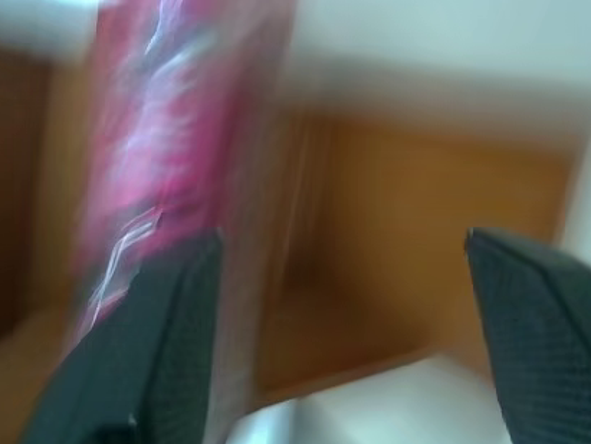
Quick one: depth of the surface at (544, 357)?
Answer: 7.5 centimeters
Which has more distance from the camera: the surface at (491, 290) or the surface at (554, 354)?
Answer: The surface at (491, 290)
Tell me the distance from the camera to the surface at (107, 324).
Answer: 7.0 centimeters
